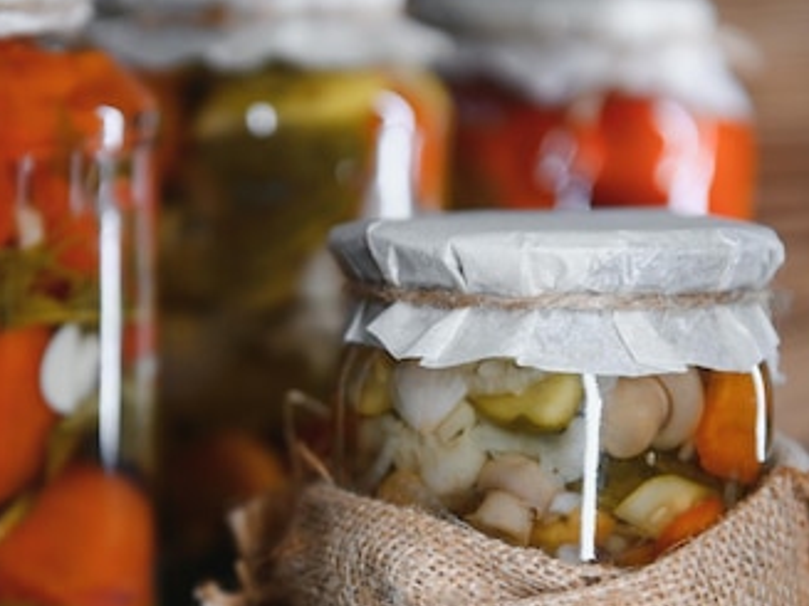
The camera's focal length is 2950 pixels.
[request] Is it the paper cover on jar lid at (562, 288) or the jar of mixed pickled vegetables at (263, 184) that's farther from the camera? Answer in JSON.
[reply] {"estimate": "jar of mixed pickled vegetables"}
